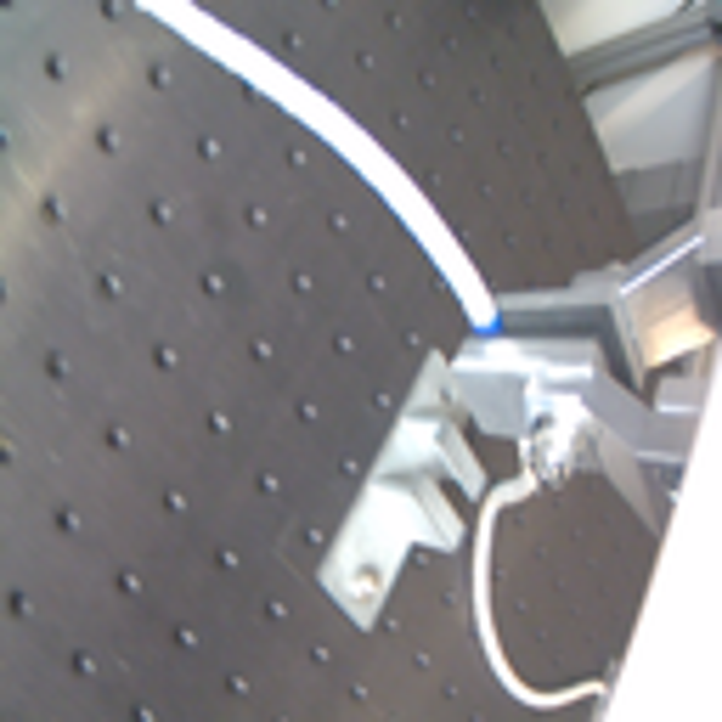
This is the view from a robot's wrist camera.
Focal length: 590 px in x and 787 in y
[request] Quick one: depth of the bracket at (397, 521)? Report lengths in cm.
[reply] around 22.8 centimeters
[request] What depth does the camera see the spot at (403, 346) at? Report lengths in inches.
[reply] around 9.3 inches
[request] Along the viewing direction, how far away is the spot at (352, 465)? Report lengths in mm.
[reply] around 221 millimeters
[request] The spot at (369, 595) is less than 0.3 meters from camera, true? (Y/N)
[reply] Y
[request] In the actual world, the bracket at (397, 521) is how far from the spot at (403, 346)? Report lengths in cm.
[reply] around 5.2 centimeters
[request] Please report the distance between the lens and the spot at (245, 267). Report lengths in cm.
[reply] around 19.4 centimeters
